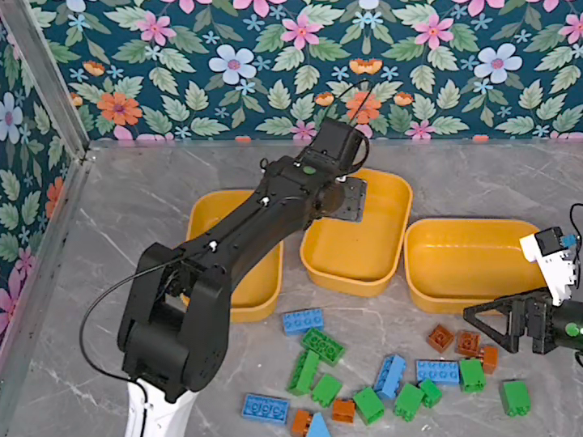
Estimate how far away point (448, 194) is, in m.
1.14
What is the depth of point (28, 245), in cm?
108.9
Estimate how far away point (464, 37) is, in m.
1.07
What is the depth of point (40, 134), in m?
1.14
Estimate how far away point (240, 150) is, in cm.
121.5
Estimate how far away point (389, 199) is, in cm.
112.3
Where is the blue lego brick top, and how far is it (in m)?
(299, 322), 0.956 m
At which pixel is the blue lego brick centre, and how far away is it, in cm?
(389, 375), 88.1 cm
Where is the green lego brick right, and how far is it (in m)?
(517, 398), 0.891 m
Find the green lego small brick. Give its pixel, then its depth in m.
(409, 396), 0.869 m
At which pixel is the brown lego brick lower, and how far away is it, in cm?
(344, 409), 87.5 cm
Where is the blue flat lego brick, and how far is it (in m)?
(438, 371), 0.898 m
